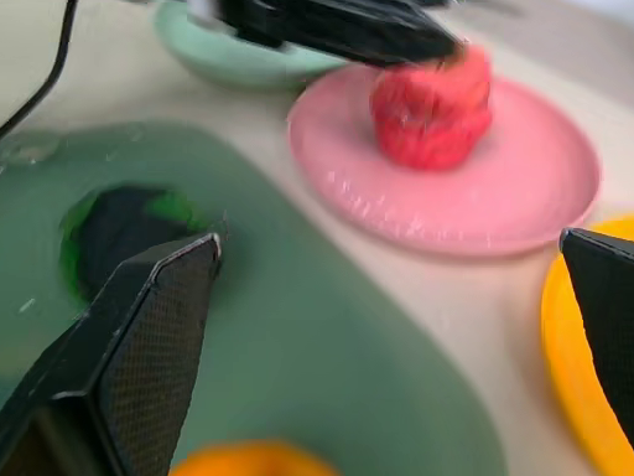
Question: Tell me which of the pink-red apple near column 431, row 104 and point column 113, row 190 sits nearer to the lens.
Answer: point column 113, row 190

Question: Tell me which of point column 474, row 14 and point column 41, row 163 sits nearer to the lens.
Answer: point column 41, row 163

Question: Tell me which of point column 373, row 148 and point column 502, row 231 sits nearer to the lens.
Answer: point column 502, row 231

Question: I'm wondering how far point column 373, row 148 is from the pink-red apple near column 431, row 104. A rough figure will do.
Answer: 6cm

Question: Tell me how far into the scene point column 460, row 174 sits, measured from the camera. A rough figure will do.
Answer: 30cm

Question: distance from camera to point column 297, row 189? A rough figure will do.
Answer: 29cm

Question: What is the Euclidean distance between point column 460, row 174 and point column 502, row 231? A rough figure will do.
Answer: 5cm

